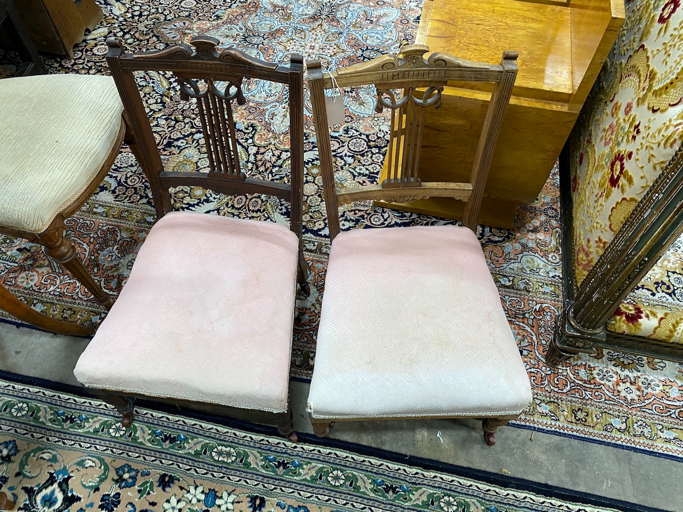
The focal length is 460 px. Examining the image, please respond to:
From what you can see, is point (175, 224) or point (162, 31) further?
point (162, 31)

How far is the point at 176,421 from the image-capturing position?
137 centimetres

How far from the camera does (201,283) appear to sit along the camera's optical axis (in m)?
1.14

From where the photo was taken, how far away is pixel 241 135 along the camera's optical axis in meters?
2.06

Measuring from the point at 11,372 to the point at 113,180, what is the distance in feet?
2.73

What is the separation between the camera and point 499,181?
5.16 ft

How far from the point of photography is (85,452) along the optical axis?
51.7 inches

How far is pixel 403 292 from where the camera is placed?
1.12 m

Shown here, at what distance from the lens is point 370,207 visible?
184 centimetres

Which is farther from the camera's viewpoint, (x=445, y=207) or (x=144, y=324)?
(x=445, y=207)

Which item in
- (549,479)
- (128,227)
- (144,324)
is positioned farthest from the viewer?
(128,227)

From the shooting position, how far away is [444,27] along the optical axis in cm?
146

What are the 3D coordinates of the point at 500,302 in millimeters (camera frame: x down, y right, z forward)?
(114, 385, 1117)

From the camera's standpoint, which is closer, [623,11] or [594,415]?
[623,11]

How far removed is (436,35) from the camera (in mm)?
1445

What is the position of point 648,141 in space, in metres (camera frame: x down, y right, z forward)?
(-0.25, 0.68, 1.03)

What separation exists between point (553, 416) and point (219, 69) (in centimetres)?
131

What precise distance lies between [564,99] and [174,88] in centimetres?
175

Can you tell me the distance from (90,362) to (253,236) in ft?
1.57

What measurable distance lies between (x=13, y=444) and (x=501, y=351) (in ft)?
4.49

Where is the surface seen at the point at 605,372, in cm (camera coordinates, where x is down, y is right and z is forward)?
(36, 83, 144)

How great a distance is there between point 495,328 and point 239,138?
1.44 m

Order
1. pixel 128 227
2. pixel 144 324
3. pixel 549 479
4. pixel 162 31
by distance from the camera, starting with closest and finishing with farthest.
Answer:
pixel 144 324 → pixel 549 479 → pixel 128 227 → pixel 162 31
